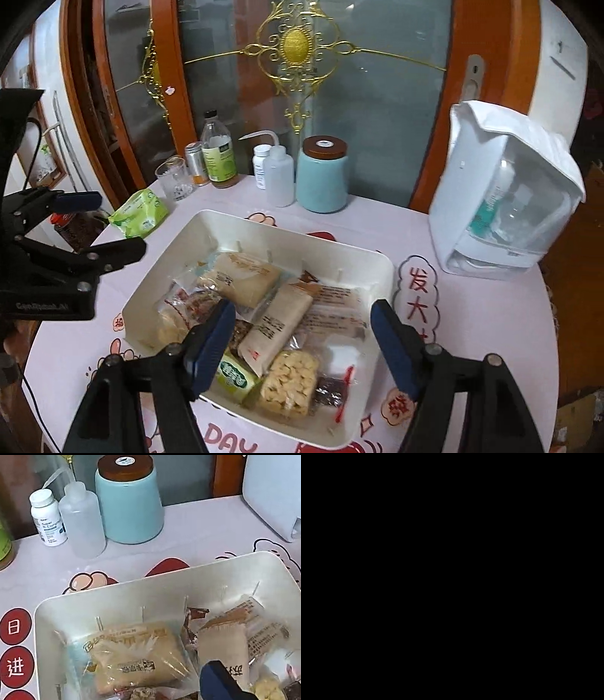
**Question:** Tell me the distance from the viewpoint to point (180,630).
**Answer:** Point (180,630) sits about 14.3 inches away.

**Question:** The blue canister @ (129,504) and the squeeze bottle @ (81,519): distance?
**Answer:** I'd say 3.0 inches.

**Question:** From where the camera is, is point (182,519) the more distant one compared to the blue canister @ (129,504)? (yes/no)
**Answer:** Yes.

**Question:** Depth estimate for the pill bottle @ (48,517), please.
**Answer:** I'd estimate 16.4 inches.

